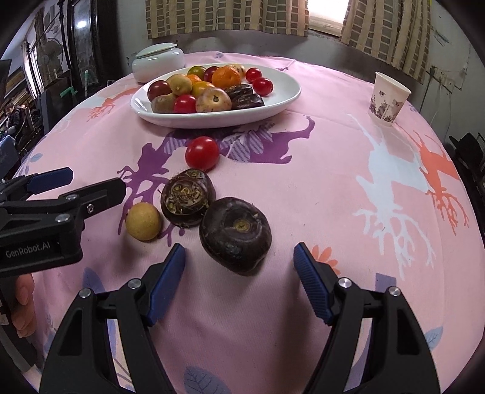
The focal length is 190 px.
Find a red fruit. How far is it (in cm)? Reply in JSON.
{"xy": [202, 151], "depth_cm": 15.0}
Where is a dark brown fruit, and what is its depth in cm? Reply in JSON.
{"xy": [235, 232], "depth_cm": 10.7}
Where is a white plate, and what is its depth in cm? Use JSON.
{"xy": [287, 91], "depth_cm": 24.4}
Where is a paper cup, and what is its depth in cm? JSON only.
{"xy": [384, 111], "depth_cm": 21.7}
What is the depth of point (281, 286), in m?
0.106
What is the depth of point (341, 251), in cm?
11.8
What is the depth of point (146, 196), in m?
0.148
